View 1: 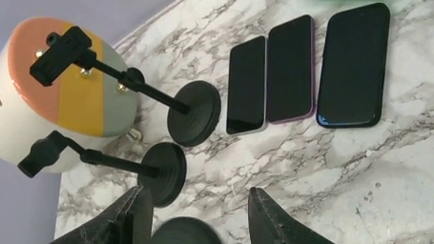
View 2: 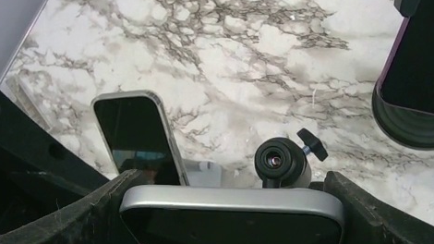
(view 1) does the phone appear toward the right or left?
right

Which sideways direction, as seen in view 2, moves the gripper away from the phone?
right

